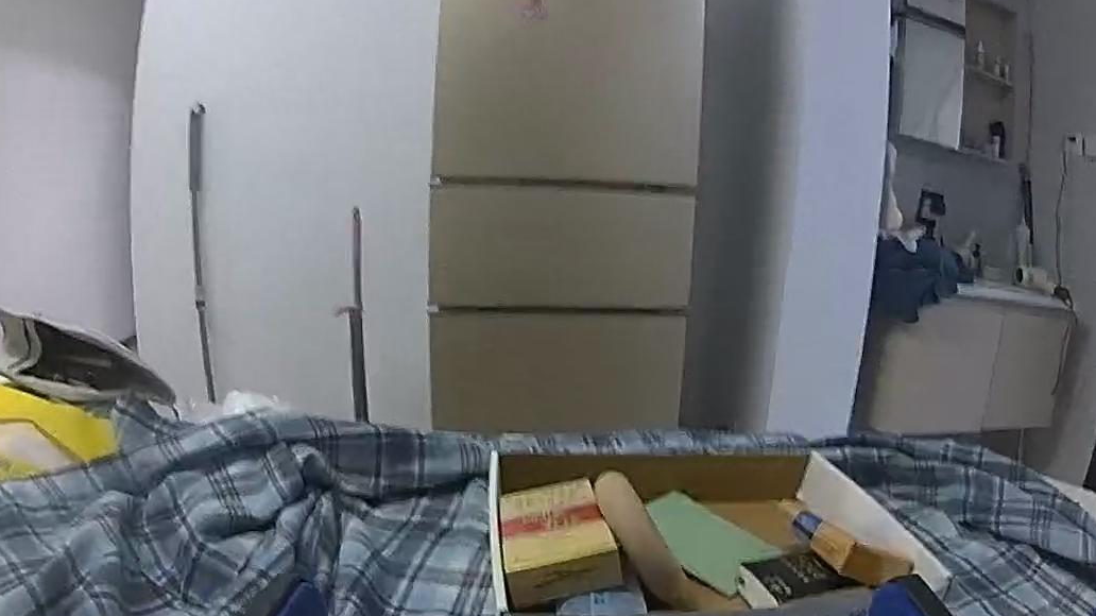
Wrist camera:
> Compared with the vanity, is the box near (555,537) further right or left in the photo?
Left
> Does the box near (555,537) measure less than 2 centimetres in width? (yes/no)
No
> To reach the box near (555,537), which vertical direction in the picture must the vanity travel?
Down
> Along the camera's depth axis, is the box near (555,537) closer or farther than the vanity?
Closer
